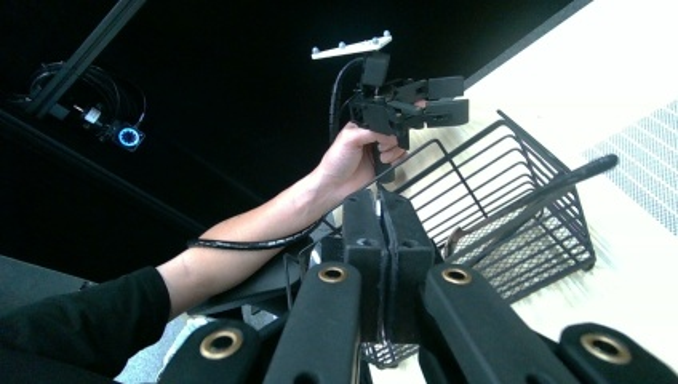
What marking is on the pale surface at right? A grid of small grey marks
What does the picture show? A person's hand holds a black gripper device beside a black wire basket, seen from above another black gripper.
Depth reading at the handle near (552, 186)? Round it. Approximately 20 cm.
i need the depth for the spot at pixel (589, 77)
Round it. Approximately 38 cm.
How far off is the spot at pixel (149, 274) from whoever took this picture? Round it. Approximately 46 cm.
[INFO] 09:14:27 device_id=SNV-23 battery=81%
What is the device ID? The device ID is SNV-23.
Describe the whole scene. A black gripper in the foreground points toward a black wire basket on a pale surface. A person's arm in a dark sleeve reaches in from the left, holding a second black gripper device with a cable attached. The background is mostly dark, with a device showing a glowing blue-white ring at the upper left.
